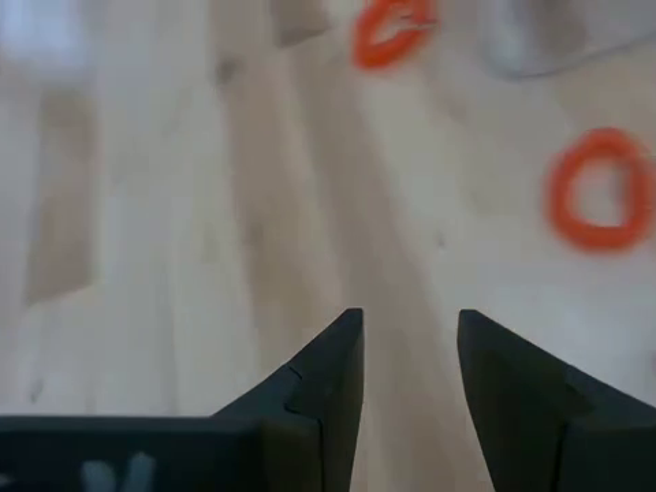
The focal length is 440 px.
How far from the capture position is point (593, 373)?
0.16 m

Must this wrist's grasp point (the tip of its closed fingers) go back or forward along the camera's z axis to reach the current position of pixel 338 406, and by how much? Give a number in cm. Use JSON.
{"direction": "back", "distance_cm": 3.9}

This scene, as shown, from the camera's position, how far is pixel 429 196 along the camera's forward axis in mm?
213

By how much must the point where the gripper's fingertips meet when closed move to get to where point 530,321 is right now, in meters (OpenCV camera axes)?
(0.063, 0.012, 0.068)

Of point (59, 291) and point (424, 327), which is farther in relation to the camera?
point (59, 291)

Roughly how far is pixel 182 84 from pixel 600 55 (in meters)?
0.25

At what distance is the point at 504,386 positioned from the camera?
2.93 inches

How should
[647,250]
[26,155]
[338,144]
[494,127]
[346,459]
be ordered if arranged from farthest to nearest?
[26,155], [338,144], [494,127], [647,250], [346,459]

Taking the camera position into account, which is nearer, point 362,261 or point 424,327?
point 424,327

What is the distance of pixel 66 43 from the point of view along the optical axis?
359 millimetres

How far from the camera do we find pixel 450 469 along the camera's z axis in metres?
0.17

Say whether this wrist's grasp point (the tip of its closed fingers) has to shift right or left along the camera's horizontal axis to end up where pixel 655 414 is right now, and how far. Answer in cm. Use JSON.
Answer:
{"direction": "right", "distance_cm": 2.4}

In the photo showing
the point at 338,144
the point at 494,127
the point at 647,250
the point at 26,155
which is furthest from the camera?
the point at 26,155

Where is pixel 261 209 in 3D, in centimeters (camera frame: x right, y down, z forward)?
(-3.4, -1.9, 24.0)

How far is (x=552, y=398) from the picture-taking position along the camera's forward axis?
0.198 ft

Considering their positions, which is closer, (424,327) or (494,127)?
(424,327)

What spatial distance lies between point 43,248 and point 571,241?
0.29 metres

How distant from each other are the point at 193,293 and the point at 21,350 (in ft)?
0.34

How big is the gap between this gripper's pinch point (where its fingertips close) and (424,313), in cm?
8.7

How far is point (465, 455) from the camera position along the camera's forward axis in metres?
0.17

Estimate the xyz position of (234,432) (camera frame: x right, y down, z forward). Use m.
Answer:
(-0.007, 0.015, 0.036)

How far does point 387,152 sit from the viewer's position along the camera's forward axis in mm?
230

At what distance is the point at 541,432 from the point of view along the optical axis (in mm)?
62

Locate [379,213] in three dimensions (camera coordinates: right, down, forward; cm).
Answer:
(2.6, -1.6, 21.7)

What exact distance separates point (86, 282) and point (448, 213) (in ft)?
0.66

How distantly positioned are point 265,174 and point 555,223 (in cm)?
15.1

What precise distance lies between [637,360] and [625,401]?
12.7cm
